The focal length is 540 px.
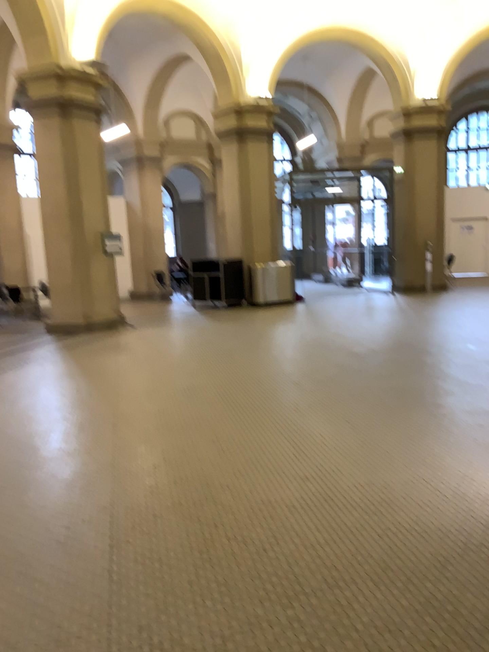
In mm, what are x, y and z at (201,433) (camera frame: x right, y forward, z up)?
(-356, 4367, -876)

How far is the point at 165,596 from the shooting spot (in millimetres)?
2371

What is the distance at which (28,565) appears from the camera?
2654 millimetres

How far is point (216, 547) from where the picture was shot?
107 inches

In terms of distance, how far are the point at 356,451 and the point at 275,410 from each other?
3.66 feet

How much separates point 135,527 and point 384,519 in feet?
4.43

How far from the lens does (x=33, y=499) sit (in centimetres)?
338

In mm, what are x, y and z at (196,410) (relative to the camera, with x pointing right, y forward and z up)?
(-448, 4926, -780)

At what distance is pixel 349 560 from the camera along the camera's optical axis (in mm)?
2559

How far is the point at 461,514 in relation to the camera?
9.58 ft

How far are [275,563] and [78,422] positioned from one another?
2681 mm

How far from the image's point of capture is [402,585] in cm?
236

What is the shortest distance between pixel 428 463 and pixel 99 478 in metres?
2.18

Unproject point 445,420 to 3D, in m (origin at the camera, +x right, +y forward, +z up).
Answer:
(1.60, 4.35, -0.77)

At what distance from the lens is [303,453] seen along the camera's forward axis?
387cm

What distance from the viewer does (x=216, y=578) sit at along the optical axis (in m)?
2.48

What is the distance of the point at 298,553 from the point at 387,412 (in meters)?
2.21
